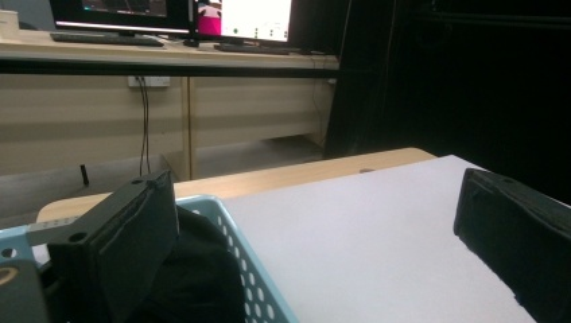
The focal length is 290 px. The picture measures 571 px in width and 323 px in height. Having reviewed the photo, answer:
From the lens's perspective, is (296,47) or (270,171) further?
(296,47)

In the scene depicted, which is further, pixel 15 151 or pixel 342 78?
pixel 342 78

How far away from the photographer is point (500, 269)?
72 millimetres

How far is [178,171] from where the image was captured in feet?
5.451

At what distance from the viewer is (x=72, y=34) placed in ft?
4.232

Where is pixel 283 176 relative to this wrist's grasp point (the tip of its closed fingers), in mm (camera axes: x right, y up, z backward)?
(-14, -21, -441)

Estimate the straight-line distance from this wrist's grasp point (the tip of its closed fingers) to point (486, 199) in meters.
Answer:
0.057

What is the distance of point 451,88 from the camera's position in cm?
131.1

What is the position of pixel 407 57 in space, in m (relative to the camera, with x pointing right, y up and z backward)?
(0.624, 0.538, -1.494)

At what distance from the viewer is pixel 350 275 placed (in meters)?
0.321

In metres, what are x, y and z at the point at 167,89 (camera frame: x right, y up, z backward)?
(-0.544, 0.334, -1.343)

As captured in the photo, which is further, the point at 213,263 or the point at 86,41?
the point at 86,41

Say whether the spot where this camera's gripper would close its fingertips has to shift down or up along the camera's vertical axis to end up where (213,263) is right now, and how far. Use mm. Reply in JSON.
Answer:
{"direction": "down", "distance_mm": 65}

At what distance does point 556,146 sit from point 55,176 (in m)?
2.208

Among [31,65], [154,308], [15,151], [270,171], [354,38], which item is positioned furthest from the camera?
[354,38]

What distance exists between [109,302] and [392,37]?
1.612 m

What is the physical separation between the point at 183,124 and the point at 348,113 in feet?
2.871

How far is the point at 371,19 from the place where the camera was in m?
1.416

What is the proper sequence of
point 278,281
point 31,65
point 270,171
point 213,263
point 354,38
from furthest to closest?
1. point 354,38
2. point 31,65
3. point 270,171
4. point 278,281
5. point 213,263

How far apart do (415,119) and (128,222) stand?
64.34 inches

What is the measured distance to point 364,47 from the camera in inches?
58.11

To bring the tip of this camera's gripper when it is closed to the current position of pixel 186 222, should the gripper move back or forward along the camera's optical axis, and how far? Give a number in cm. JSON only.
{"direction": "forward", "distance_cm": 12.6}

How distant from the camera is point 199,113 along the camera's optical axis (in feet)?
4.934

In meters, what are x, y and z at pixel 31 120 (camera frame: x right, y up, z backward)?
(-0.976, 0.159, -1.114)

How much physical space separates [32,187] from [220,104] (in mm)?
1010

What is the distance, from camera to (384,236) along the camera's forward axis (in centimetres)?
39.2

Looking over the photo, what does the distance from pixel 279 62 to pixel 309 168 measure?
1078 mm
